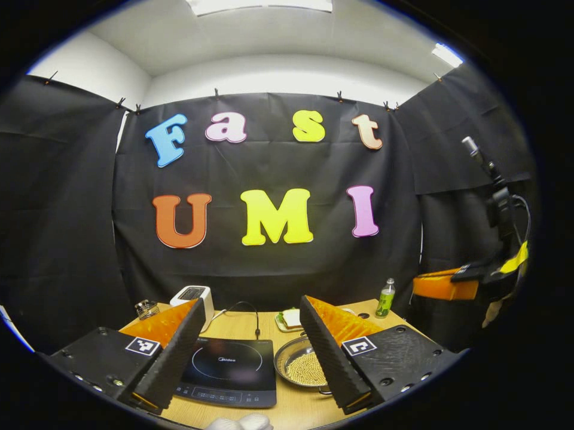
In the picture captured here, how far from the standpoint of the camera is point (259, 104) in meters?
0.960

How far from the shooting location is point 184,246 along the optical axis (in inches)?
32.90

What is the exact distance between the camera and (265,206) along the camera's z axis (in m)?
0.925

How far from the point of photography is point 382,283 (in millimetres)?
930

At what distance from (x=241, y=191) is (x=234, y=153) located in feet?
0.786

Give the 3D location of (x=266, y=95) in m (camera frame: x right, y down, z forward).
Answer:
(-0.091, -0.844, 0.971)

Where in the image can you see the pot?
(302,367)

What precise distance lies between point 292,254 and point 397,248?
24.08 inches

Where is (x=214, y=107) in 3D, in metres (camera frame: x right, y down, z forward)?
(-0.401, -0.742, 0.914)

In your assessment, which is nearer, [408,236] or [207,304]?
[207,304]

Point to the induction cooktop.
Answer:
[229, 369]

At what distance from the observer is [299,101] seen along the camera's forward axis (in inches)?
39.71

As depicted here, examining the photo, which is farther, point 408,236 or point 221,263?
point 408,236

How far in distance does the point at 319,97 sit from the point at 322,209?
2.809ft

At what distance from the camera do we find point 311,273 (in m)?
0.913

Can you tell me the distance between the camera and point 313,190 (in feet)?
3.171

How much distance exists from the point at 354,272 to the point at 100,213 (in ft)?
4.556

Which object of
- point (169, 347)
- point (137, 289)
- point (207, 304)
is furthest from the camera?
point (137, 289)

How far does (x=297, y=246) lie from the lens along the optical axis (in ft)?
3.053
